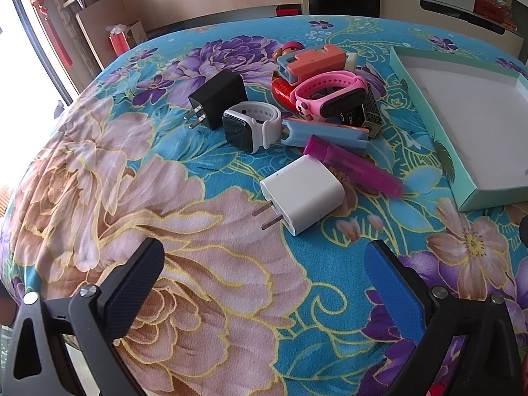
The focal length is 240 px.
If a scanner swept across the photo starting from its left edge, which would it reach first, the black plug located at x=219, y=99 or the orange clip located at x=314, y=62?
A) the black plug
B) the orange clip
Answer: A) the black plug
In a photo editor, should I drag the white plug located at x=303, y=192 right or left to bring it horizontally closer to the black plug located at x=219, y=99?
A) right
B) left
Answer: B) left
